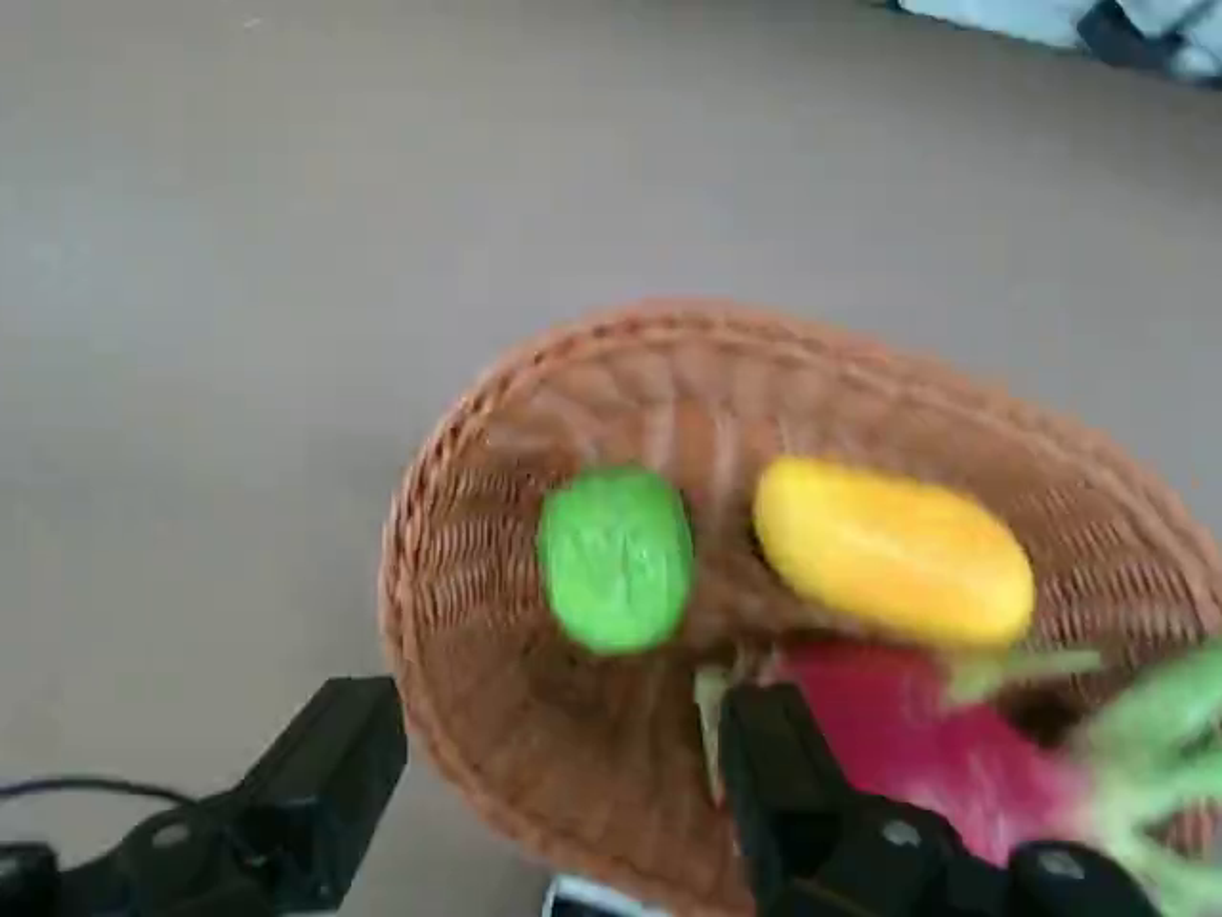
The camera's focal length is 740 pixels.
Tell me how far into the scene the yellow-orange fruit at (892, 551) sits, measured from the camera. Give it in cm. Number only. 28.8
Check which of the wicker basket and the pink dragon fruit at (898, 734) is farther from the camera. wicker basket
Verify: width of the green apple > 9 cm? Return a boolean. false
